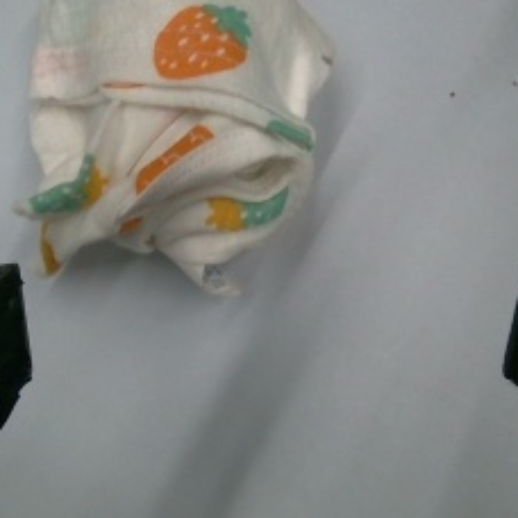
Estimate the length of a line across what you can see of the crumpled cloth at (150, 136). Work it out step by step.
Physical size ~ 8.6 cm
Edge pixels: (31, 125), (312, 153)
Size in the image = sqrt((312 - 31)**2 + (153 - 125)**2) = 282 px
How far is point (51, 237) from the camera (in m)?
0.142
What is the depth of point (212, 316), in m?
0.177
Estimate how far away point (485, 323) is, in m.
0.176
